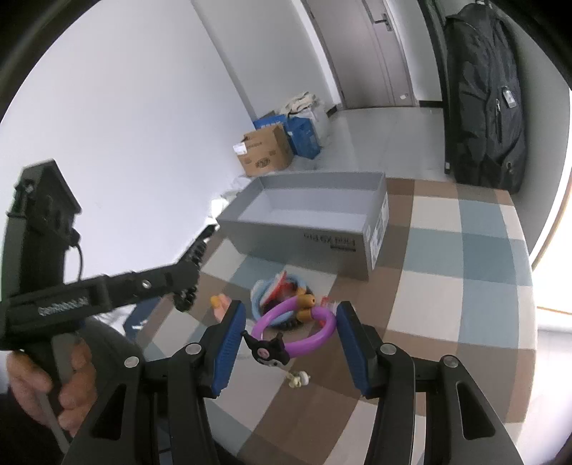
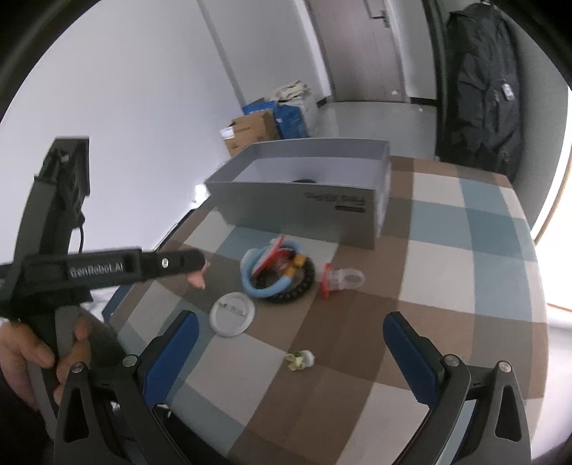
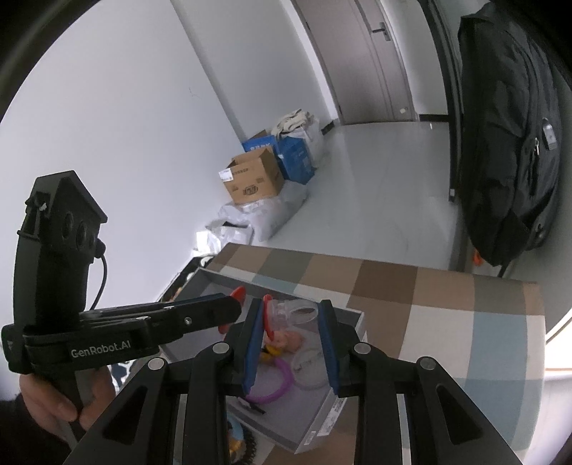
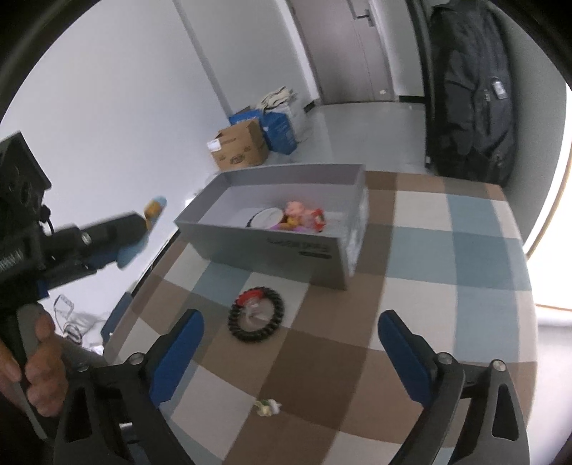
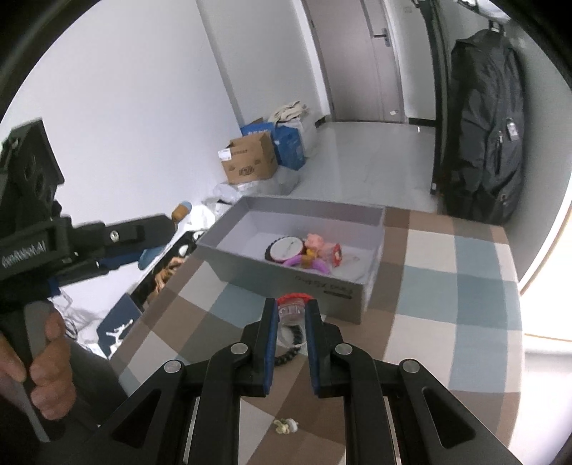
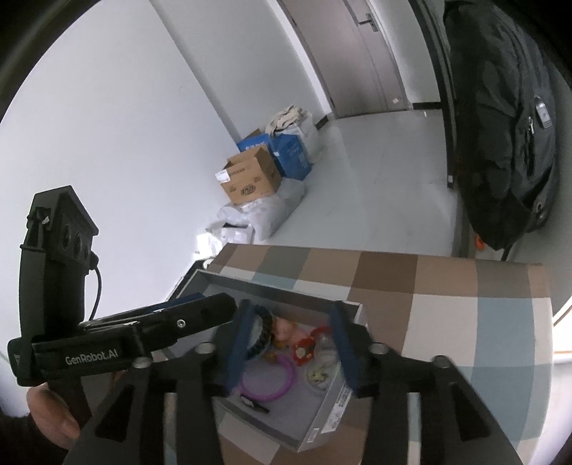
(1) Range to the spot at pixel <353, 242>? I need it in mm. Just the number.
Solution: 827
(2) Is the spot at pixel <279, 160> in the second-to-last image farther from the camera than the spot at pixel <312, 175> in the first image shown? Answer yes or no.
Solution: Yes.
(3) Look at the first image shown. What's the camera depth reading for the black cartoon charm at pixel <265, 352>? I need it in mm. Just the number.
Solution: 107
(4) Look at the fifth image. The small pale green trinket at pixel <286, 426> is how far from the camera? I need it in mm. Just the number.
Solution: 126
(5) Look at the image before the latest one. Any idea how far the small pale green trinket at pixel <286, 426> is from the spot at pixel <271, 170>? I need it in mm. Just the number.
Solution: 1143
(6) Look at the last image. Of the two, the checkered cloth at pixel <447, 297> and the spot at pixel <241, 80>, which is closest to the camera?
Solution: checkered cloth at pixel <447, 297>
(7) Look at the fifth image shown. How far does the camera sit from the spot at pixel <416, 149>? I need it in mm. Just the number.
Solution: 1337
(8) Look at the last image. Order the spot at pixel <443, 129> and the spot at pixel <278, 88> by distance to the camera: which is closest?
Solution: spot at pixel <443, 129>
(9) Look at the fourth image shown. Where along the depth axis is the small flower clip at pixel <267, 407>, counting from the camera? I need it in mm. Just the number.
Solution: 119
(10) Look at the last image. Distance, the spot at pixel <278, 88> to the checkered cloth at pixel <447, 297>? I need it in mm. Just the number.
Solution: 1882
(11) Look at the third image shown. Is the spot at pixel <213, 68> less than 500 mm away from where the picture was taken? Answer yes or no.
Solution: No.
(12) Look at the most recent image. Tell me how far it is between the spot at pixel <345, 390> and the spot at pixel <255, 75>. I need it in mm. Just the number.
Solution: 1796
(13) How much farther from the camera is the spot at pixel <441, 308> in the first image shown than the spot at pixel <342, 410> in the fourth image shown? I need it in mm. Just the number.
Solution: 38
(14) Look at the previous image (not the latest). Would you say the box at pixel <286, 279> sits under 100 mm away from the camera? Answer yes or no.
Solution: No.
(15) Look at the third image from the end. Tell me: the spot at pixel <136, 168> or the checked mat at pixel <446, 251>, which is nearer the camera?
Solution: checked mat at pixel <446, 251>
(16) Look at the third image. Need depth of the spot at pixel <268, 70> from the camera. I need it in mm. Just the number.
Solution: 1257
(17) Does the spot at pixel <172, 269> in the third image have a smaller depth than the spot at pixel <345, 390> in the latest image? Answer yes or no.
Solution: No.
